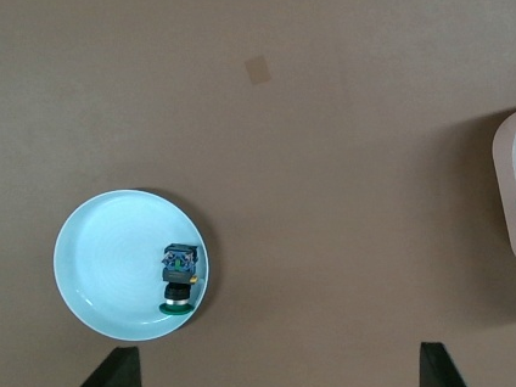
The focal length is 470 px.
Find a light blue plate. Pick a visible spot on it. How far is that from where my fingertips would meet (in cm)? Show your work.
Where the fingertips would meet: pixel (283, 352), depth ~ 16.4 cm
Light blue plate: pixel (110, 245), depth ~ 57.1 cm
Forward = object depth - fingertip depth = 57.1 - 16.4 = 40.7 cm
Right of the fingertips ~ -23.6 cm
Down from the fingertips ~ 2.4 cm
Distance = sqrt(forward**2 + right**2 + down**2) = sqrt(40.7**2 + (-23.6)**2 + 2.4**2) = 47.1 cm
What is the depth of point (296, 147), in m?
0.557
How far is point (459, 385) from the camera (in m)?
0.121
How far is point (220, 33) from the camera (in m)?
0.544
